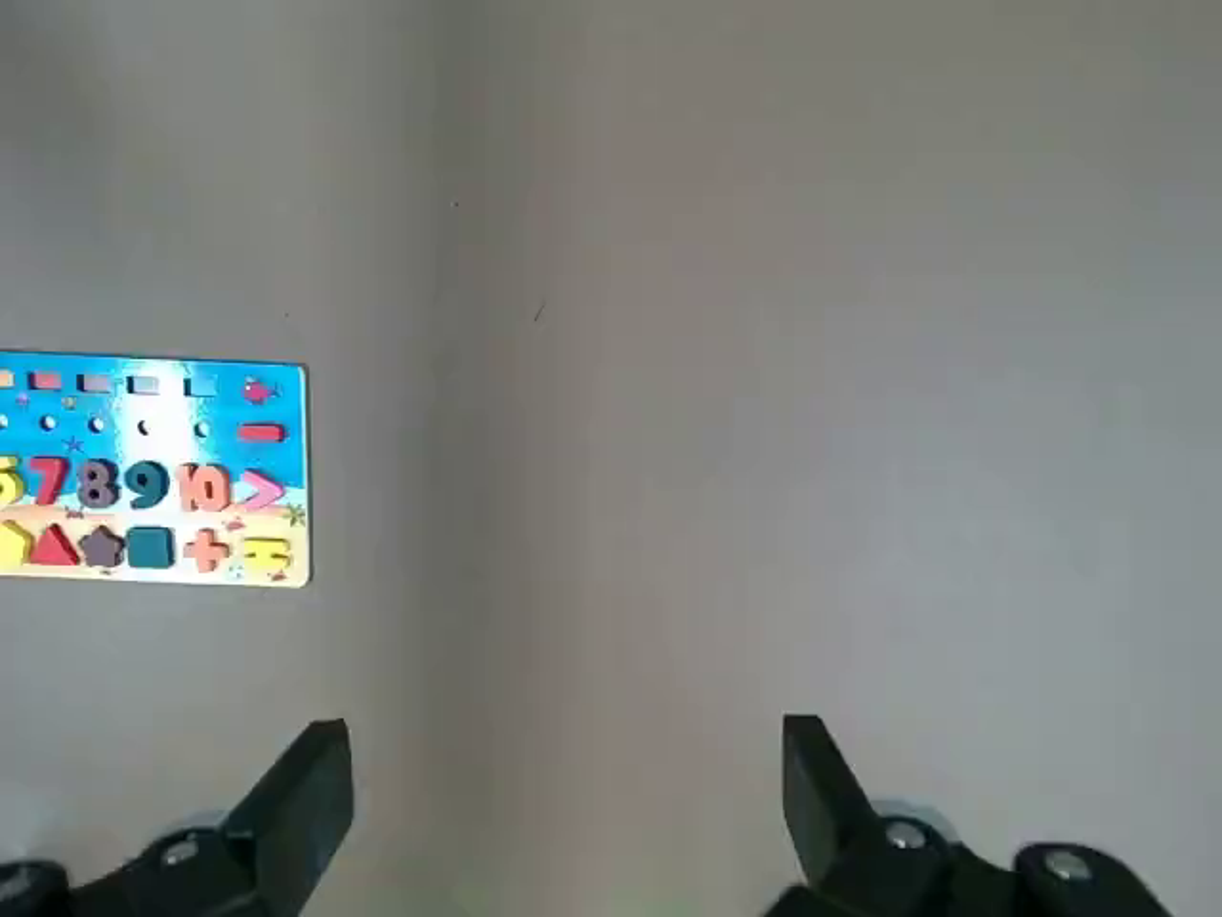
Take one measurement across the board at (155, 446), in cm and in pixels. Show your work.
True span ≈ 17.9 cm
Endpoints: (151, 582), (159, 360)
Span in the image = √((159 − 151)² + (582 − 360)²) = 222 px
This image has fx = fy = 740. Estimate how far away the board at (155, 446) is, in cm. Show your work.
Depth = focal length × true span / span in the image = 740 × 17.9 / 222 = 59.7 cm
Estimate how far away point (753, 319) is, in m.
0.56
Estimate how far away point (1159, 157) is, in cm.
53.8
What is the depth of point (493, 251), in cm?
55.7
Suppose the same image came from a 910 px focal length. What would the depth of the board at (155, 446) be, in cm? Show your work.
Depth = focal length × true span / span in the image = 910 × 17.9 / 222 = 73.4 cm
